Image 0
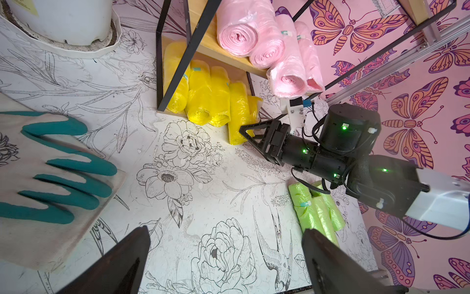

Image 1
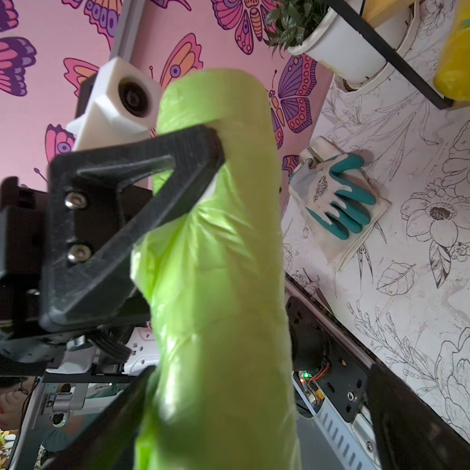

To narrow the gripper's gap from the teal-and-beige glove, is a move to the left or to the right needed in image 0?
left
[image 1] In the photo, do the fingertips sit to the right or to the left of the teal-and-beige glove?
left
